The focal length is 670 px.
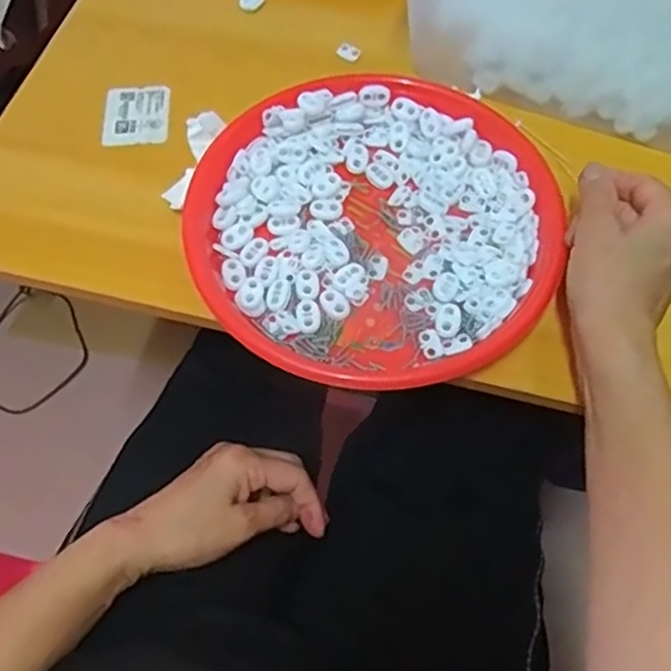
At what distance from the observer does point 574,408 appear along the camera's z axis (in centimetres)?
39.7

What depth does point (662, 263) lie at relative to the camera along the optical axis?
0.37 m

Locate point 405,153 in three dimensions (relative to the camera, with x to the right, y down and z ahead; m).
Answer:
(0.049, -0.128, 0.470)

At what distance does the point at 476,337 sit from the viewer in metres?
0.41

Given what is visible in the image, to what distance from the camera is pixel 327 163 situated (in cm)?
46.5

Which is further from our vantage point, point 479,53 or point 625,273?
point 479,53

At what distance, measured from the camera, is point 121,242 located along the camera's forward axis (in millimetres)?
459

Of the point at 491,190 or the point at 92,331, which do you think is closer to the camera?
the point at 491,190

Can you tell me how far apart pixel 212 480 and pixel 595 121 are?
1.205ft

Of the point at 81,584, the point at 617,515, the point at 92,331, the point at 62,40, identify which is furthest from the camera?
the point at 92,331

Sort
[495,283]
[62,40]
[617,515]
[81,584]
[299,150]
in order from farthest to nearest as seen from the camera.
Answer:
[62,40]
[299,150]
[495,283]
[81,584]
[617,515]

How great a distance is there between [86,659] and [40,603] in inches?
2.16

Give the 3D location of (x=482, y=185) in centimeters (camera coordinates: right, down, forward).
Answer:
(10.0, -10.2, 45.4)

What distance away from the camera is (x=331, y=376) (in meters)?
0.39

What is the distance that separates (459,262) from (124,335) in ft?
2.12

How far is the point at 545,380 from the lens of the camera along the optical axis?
41.4cm

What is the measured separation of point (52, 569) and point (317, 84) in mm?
356

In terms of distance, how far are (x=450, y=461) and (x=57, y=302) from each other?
2.330 ft

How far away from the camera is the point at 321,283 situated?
1.396 ft

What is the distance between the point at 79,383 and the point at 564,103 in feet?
2.39

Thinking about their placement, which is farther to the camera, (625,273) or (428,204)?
(428,204)

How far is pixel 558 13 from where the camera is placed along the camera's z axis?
0.52 metres

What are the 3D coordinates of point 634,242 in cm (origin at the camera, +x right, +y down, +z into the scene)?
(16.5, -5.2, 37.0)
